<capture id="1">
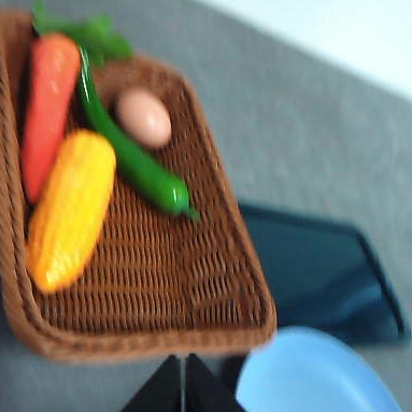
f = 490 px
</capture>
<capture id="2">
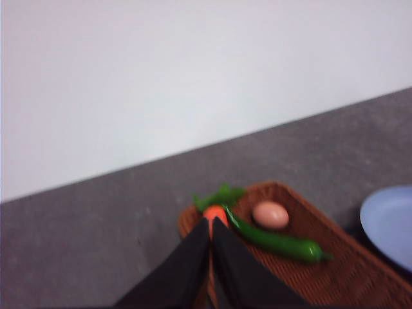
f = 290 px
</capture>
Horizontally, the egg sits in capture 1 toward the left.
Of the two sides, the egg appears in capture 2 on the right.
